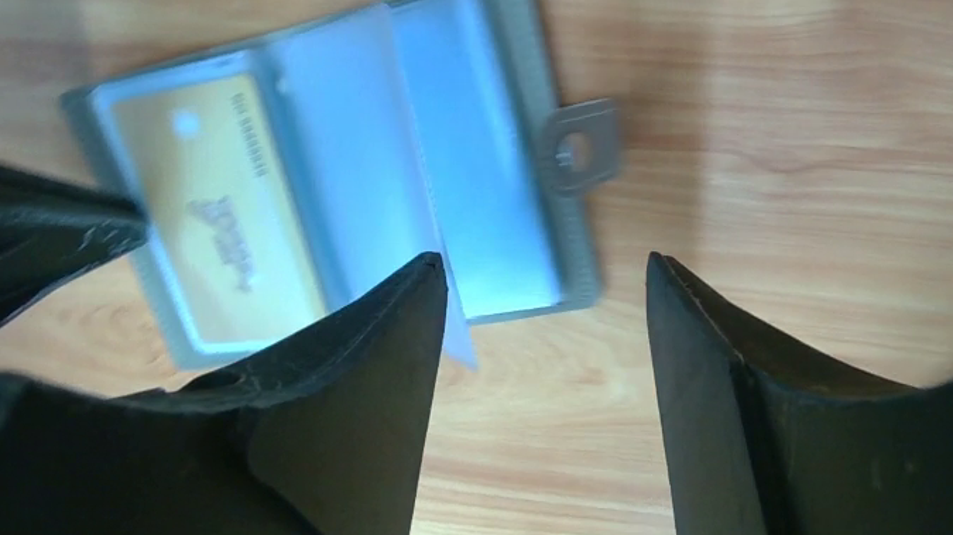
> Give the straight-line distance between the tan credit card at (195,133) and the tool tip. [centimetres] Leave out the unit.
11.4
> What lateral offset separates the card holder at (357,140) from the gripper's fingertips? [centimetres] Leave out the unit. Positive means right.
-5.2
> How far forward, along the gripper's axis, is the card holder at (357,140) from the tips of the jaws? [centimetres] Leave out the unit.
5.1
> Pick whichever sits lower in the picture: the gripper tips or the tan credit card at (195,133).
the gripper tips
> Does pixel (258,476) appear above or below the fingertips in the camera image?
below
